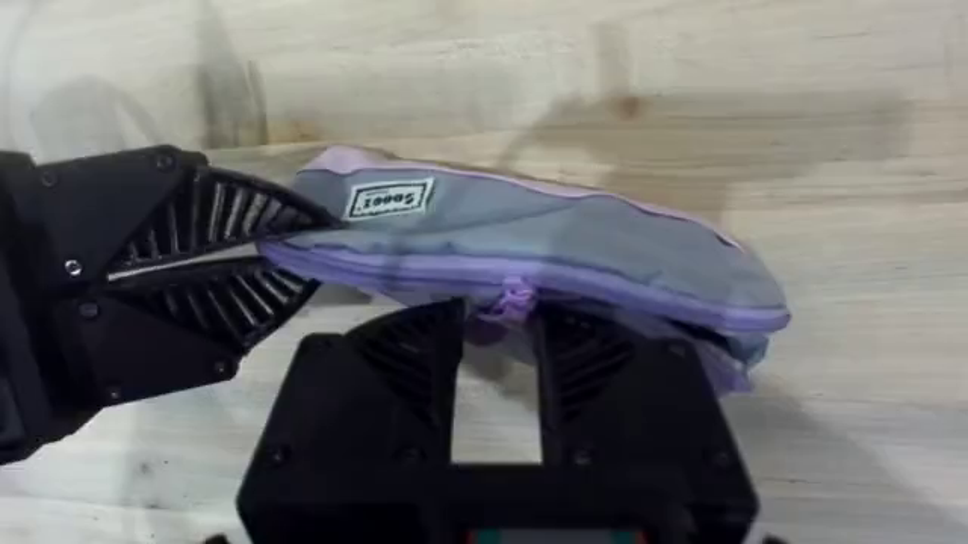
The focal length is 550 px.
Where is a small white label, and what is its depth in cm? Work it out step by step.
Pixel: (381, 198)
Edges: (346, 204), (430, 193)
Span in pixels = sqrt((430 - 346)**2 + (204 - 193)**2) = 85 px
Real span ~ 3.6 cm
Distance = focal length * real span / span in pixels = 550 * 3.6 / 85 = 23.3 cm
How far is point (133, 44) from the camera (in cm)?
31.6
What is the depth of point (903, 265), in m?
0.25
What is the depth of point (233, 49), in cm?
30.4
